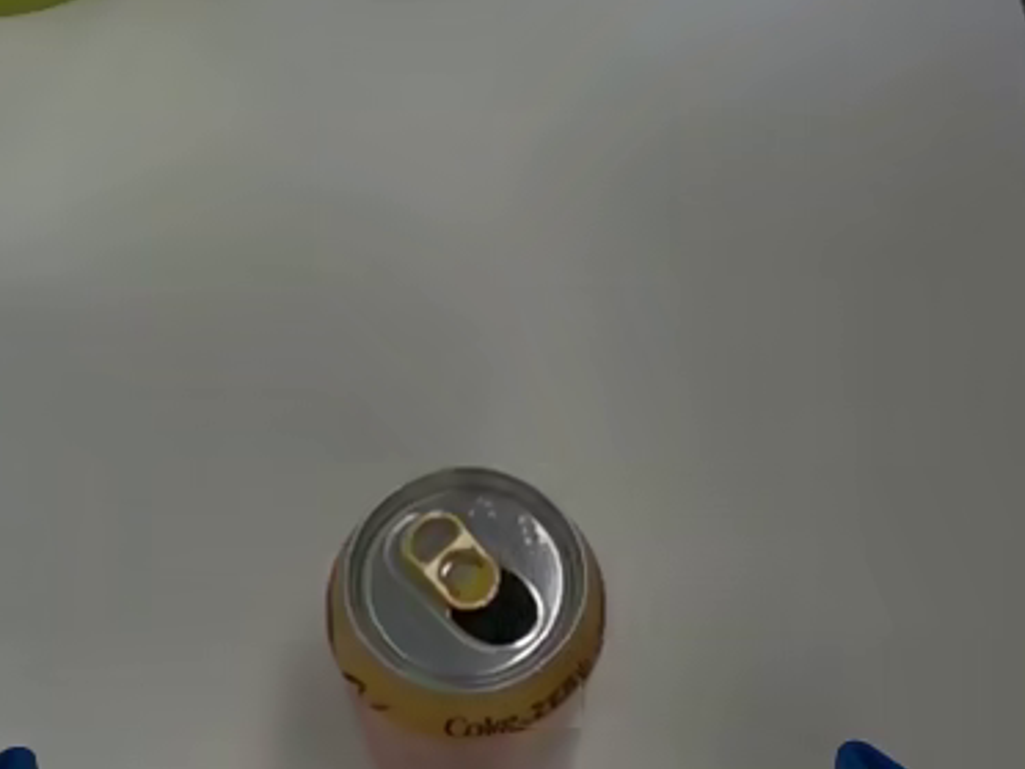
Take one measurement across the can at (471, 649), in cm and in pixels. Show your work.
Actual size ~ 6.1 cm
Edges: (332, 649), (599, 649)
Apparent size = 599 - 332 = 267 px
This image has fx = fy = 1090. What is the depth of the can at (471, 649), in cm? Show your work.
Depth = focal length * actual size / apparent size = 1090 * 6.1 / 267 = 24.9 cm
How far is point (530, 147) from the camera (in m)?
0.483
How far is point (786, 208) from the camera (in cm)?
45.8
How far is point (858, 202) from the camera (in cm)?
45.8
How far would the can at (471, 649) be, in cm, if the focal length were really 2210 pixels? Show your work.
Depth = focal length * actual size / apparent size = 2210 * 6.1 / 267 = 50.5 cm
